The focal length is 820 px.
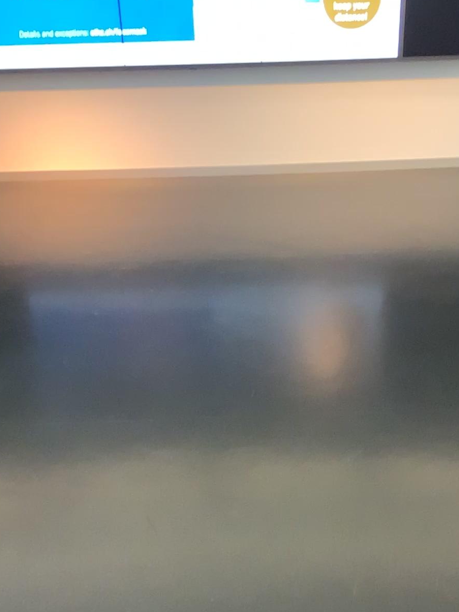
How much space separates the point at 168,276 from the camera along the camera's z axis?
4969 millimetres

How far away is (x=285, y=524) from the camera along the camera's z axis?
2779 millimetres

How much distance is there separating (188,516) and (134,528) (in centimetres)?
19

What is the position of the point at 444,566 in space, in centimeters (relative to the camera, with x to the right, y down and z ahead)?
(68, 83, 255)

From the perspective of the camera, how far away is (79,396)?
3.64m

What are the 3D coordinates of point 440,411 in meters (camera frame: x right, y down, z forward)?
(0.89, 0.45, 3.44)

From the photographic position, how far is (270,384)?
370cm

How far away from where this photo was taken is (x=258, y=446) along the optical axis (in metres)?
3.24

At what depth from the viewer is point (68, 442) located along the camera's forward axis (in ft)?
10.8

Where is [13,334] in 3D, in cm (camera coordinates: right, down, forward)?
(-110, 15, 426)

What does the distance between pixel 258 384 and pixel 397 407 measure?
0.64 metres

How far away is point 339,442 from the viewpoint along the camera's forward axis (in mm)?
3247

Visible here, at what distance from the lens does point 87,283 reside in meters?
4.88

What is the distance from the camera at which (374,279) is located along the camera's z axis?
4783 millimetres
